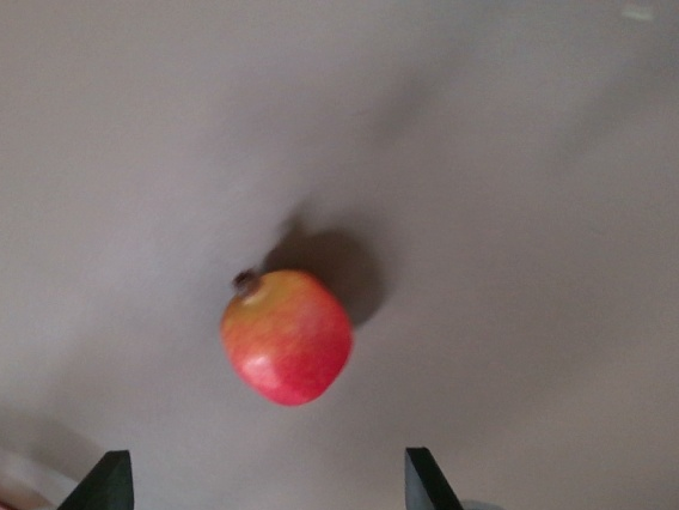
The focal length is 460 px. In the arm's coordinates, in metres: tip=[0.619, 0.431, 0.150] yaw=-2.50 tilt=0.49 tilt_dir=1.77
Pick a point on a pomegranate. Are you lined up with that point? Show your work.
Pomegranate: at (287, 338)
Spot straight below the gripper: (316, 311)
Error right in the image ≈ -0.012 m
Error up in the image ≈ -0.008 m
Image right, in the arm's axes = (cos(yaw), sin(yaw)) = (cos(-2.50), sin(-2.50)) = (-0.801, -0.598)
Image up, in the arm's axes = (-sin(yaw), cos(yaw)) = (0.598, -0.801)
Move = error right · image right + error up · image up = -0.012 · (-0.801, -0.598) + (-0.008) · (0.598, -0.801) = (0.005, 0.014) m
New position = tip + move = (0.619, 0.431) + (0.005, 0.014) = (0.624, 0.445) m
Length of the move = √(0.005² + 0.014²) = 0.015 m
Lined up (within 0.02 m)? 0.015 < 0.02, so yes
